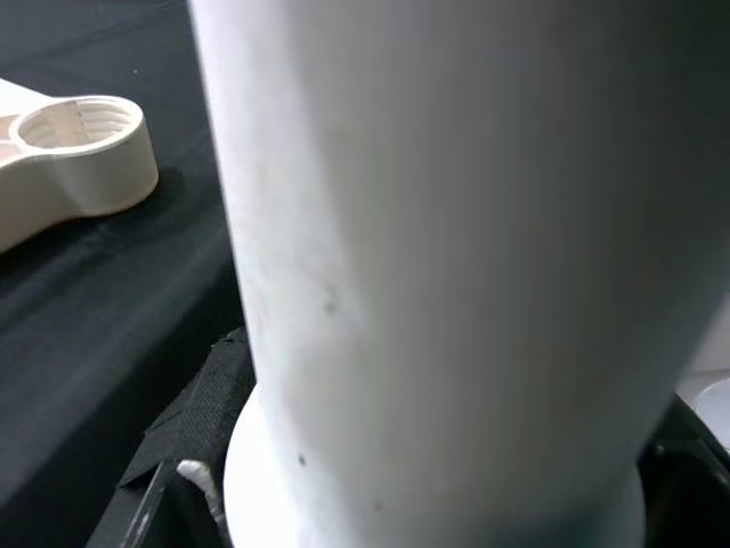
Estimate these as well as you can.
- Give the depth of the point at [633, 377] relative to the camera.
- About 5.5 cm.
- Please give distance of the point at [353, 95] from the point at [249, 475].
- About 5.1 cm.
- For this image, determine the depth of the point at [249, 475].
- The depth is 6.3 cm.
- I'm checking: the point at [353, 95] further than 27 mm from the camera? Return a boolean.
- True
